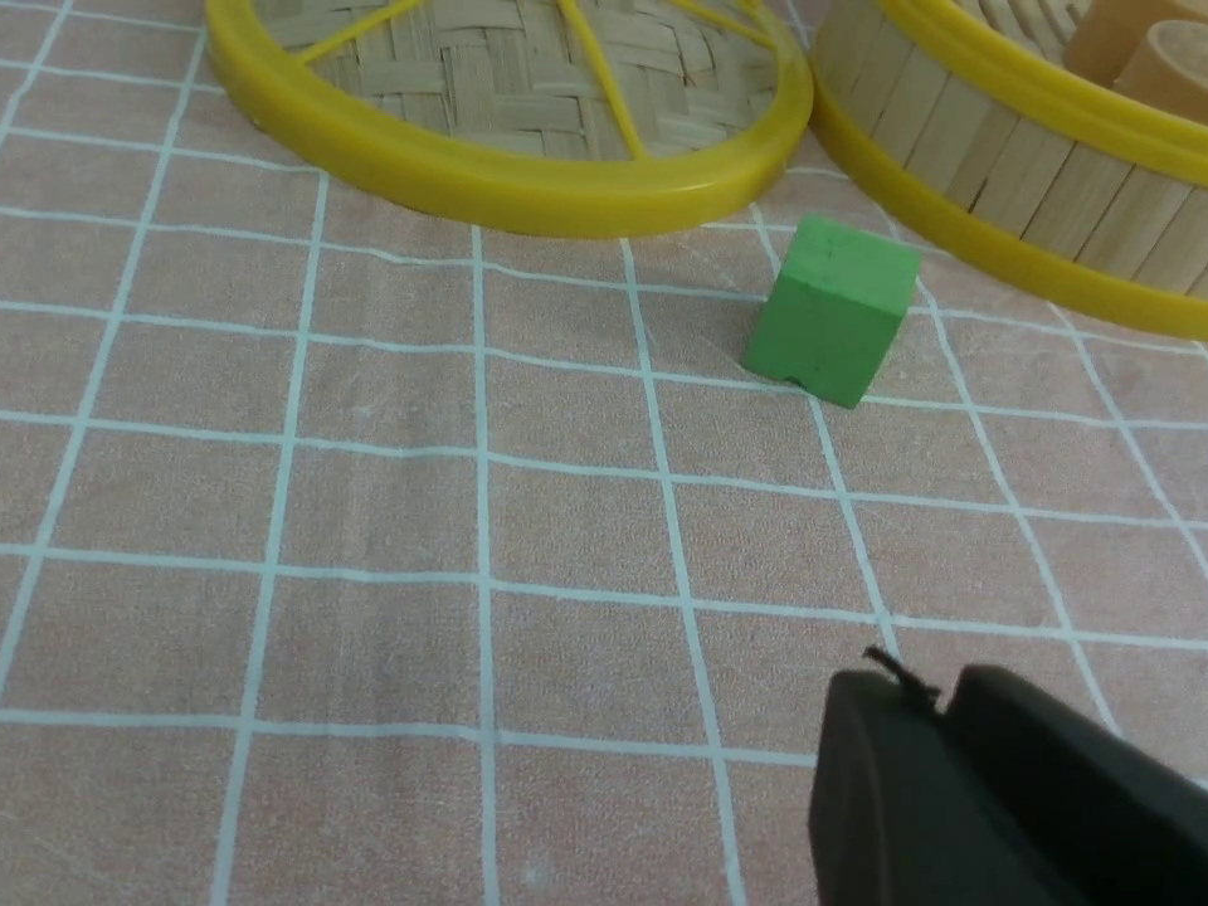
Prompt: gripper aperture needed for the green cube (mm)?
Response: about 38 mm

